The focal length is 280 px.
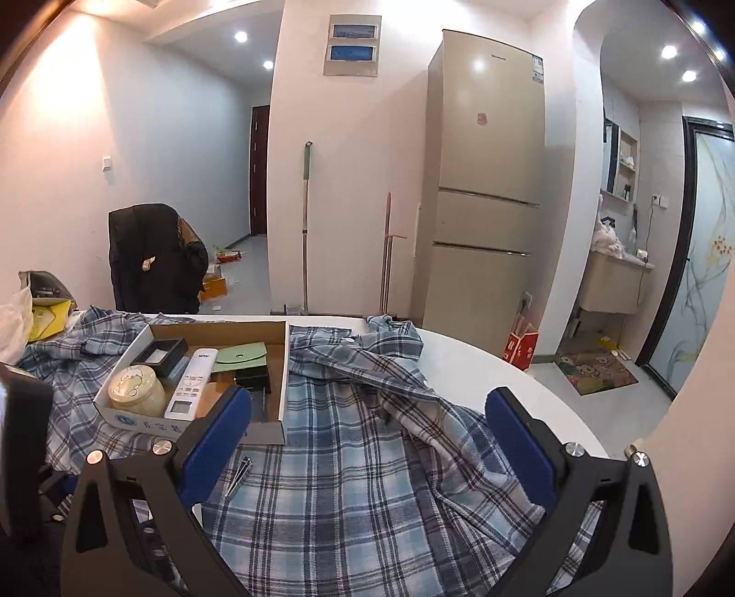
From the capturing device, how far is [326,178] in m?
1.535

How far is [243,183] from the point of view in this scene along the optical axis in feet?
12.245

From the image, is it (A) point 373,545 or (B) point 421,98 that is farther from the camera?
(B) point 421,98

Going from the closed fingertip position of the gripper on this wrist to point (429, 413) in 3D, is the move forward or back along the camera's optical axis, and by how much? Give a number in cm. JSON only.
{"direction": "forward", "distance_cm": 13.4}

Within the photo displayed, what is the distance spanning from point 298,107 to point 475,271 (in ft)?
4.512

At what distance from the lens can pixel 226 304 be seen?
6.859ft

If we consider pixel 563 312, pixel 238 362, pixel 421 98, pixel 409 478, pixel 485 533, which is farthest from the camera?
pixel 563 312

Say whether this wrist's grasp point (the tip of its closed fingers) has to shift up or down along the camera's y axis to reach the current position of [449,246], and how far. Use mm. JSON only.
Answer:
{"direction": "up", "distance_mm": 311}

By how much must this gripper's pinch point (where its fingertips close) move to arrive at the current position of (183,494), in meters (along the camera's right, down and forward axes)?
(-0.051, 0.015, -0.078)

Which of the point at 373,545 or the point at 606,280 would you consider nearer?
the point at 373,545

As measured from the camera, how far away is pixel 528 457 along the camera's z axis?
6.8 cm

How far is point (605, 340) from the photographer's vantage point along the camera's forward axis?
1.795m

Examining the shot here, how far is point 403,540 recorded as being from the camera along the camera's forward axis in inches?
6.59

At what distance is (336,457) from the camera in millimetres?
246

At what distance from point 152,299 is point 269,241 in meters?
0.824

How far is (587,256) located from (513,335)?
0.690m

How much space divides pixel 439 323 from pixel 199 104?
3.263 m

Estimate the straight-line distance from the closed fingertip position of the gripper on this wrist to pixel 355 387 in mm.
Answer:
216

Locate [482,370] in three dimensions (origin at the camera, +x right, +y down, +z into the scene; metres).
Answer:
(0.172, 0.094, 0.386)

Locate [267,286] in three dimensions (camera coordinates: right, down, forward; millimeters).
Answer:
(-894, -186, 2440)

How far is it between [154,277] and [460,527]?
1.645 meters

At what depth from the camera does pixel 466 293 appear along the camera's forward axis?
1.320 meters

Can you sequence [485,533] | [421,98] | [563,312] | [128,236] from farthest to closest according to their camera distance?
1. [563,312]
2. [421,98]
3. [128,236]
4. [485,533]

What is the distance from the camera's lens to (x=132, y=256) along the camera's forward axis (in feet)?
3.735

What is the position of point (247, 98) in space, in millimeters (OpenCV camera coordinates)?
(-1804, -3177, 3150)

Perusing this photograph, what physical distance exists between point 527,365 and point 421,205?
1161 mm

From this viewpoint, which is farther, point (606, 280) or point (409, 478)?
point (606, 280)
